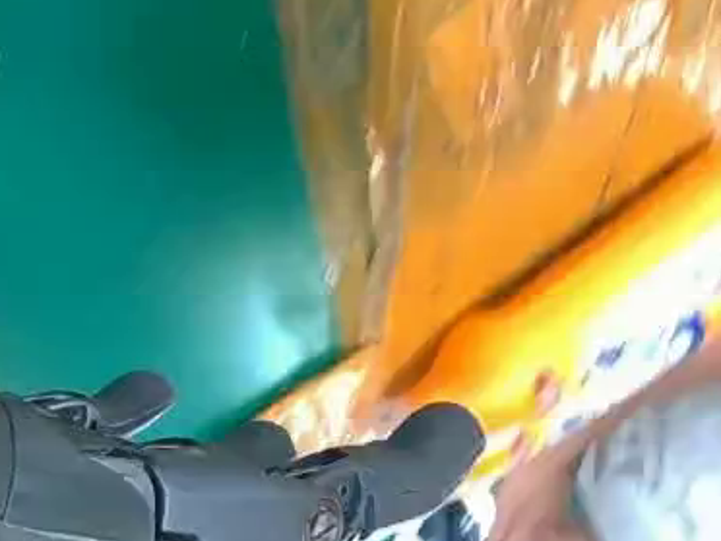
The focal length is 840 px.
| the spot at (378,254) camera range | 412 mm. |
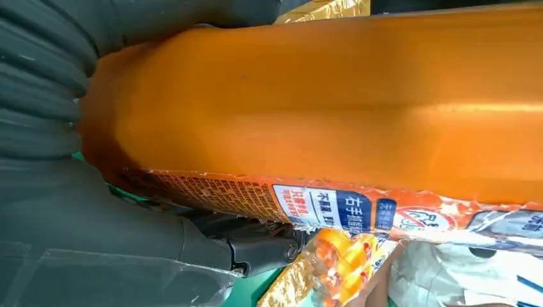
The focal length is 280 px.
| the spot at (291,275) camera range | 481 mm. |
